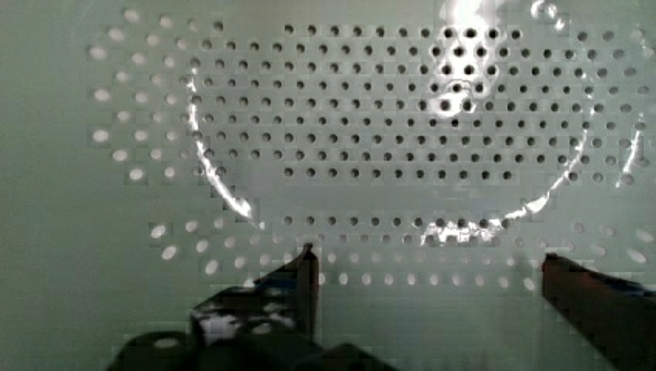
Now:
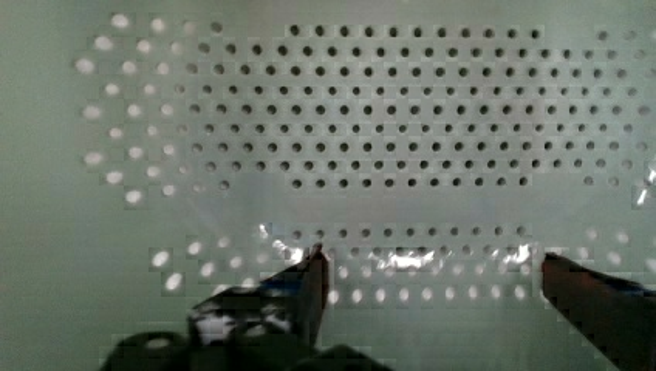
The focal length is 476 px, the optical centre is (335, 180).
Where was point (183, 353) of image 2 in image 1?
on the gripper
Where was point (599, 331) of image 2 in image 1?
on the gripper
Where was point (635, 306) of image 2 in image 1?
on the gripper
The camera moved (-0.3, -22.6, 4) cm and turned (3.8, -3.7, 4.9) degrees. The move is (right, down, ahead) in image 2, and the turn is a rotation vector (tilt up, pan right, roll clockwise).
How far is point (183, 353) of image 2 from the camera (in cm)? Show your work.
Same point in image 1: it moves with the camera, so can't triangulate
Depth by eye ≈ 9.3 cm
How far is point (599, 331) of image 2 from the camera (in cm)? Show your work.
Same point in image 1: it moves with the camera, so can't triangulate
Depth by eye ≈ 13.6 cm
